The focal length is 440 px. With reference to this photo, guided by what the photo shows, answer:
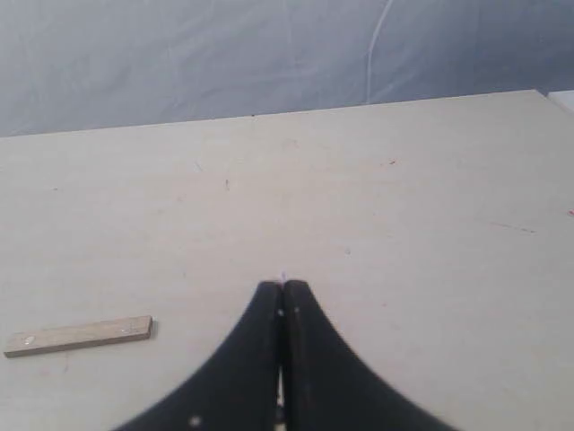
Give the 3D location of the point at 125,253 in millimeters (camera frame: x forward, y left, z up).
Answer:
(439, 159, -56)

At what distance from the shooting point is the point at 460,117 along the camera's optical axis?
633 mm

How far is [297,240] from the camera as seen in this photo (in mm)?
435

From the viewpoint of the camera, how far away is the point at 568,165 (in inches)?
19.98

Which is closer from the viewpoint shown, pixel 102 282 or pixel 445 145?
pixel 102 282

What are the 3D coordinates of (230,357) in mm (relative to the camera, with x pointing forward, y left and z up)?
(79, 10, -28)

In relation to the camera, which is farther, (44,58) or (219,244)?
(44,58)

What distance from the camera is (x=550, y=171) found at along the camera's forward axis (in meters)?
0.50

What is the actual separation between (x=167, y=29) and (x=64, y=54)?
0.634 feet

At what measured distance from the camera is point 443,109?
0.66m

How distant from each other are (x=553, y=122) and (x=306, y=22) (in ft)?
1.37

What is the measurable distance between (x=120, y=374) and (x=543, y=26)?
831mm

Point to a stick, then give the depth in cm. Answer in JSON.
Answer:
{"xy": [77, 334], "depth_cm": 35.3}

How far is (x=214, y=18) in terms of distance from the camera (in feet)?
2.52

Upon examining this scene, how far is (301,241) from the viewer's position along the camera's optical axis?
432 mm

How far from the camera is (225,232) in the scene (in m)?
0.46

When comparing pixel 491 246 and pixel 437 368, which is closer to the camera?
pixel 437 368

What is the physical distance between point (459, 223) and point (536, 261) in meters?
0.07
